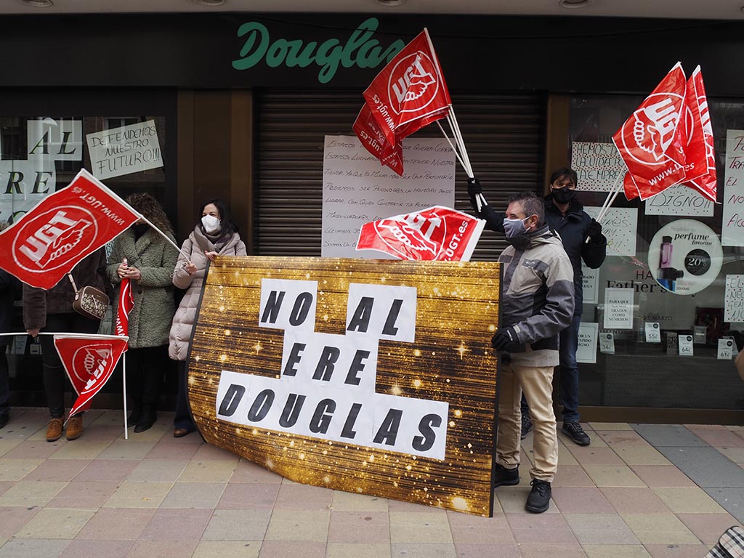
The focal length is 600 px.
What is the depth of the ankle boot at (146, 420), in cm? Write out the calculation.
Endpoints: (153, 408), (140, 432)
Physical size ≈ 19.9 cm
Size in the image = √((153 − 140)² + (432 − 408)²) = 27 px
Depth = focal length × physical size ÷ size in the image = 600 × 19.9 ÷ 27 = 442.2 cm
